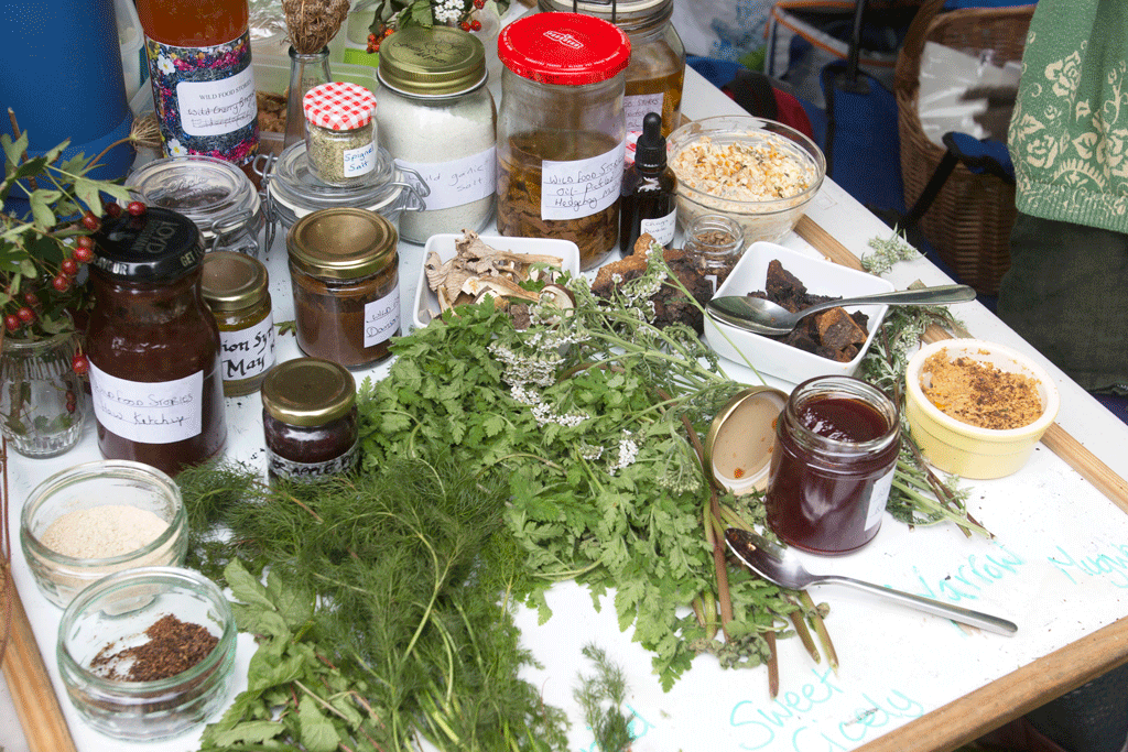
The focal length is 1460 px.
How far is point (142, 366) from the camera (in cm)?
77.7
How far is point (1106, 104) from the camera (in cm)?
105.1
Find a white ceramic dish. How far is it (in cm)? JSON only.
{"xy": [815, 284], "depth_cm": 97.0}
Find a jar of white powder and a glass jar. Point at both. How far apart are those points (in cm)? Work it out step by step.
Jar of white powder: pixel (438, 126), depth ≈ 93.9 cm
Glass jar: pixel (153, 344), depth ≈ 77.5 cm
Offset across the image ≈ 20.0 cm
Depth offset = 93.9 − 77.5 = 16.4 cm
Distance = √(offset across the image² + depth offset²) = √(20.0² + 16.4²) = 25.9 cm
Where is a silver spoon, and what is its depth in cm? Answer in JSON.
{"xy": [801, 577], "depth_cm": 78.9}
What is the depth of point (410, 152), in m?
0.947
